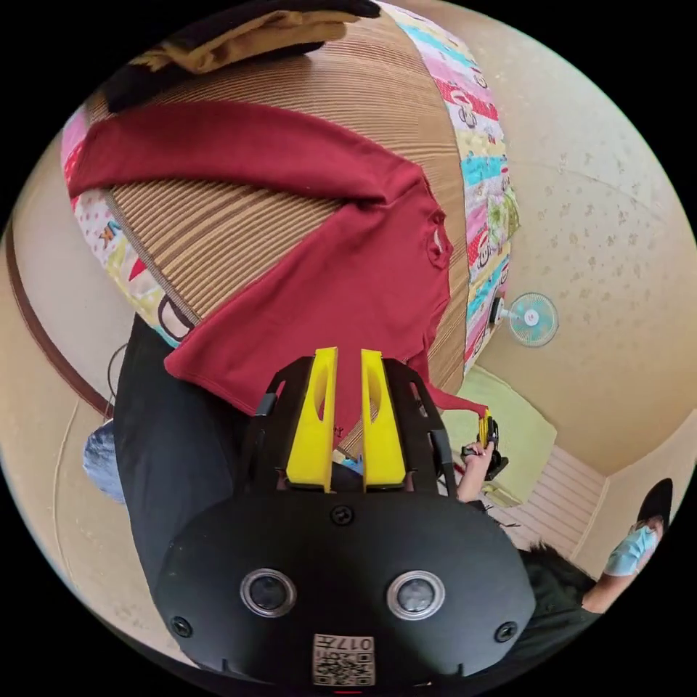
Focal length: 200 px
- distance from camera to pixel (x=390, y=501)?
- about 4.9cm
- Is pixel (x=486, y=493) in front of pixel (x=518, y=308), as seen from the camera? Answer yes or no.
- no
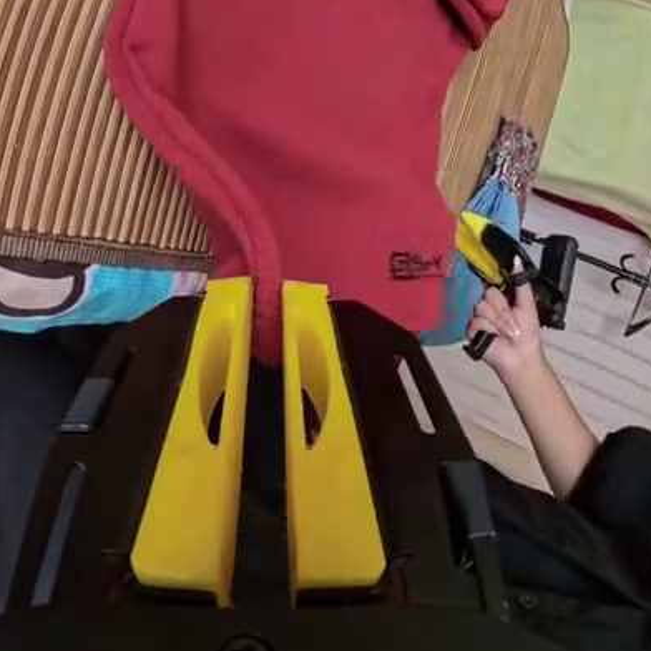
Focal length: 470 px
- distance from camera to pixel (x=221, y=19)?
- about 23.8cm
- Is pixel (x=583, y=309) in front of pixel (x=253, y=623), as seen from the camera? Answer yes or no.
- no
